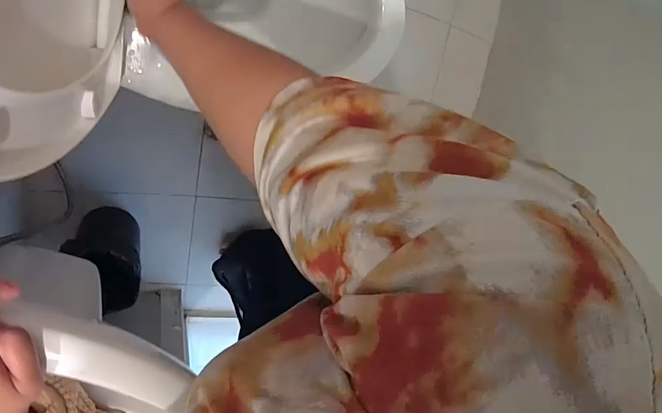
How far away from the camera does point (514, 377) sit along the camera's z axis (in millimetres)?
109

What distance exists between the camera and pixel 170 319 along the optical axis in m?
1.047

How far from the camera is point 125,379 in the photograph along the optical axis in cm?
24.8

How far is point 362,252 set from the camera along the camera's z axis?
180 mm

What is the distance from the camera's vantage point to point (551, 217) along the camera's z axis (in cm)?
13.9

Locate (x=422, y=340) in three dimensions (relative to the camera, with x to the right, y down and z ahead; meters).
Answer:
(0.033, 0.044, 0.136)

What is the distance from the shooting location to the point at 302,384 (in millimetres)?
179

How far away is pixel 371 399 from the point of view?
14.1 cm

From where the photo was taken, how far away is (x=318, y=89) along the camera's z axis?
0.925ft

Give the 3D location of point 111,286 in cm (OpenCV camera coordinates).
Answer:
(-45.6, 16.4, 77.8)

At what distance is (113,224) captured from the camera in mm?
998
